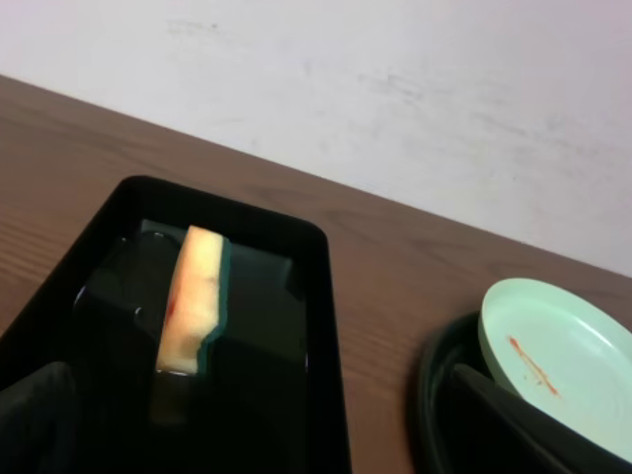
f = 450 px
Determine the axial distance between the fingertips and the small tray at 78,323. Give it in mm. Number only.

169

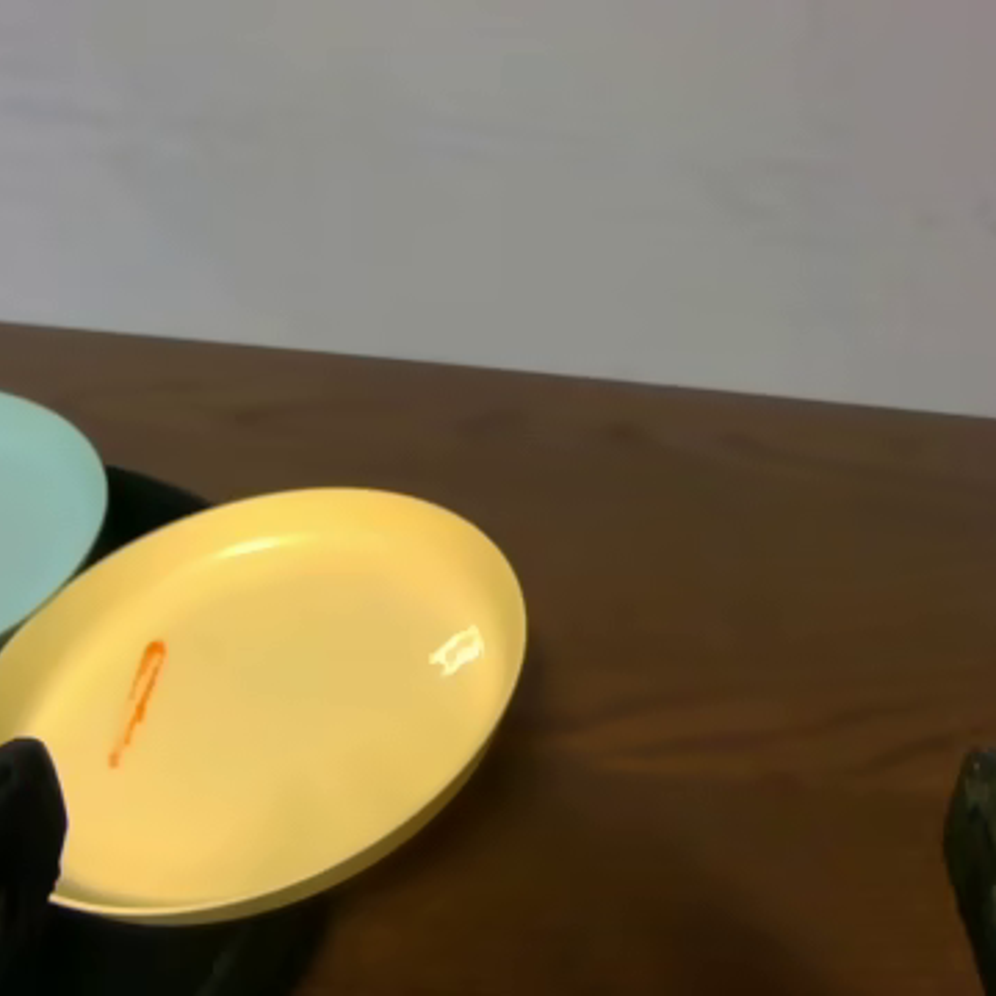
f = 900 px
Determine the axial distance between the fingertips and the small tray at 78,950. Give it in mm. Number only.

98

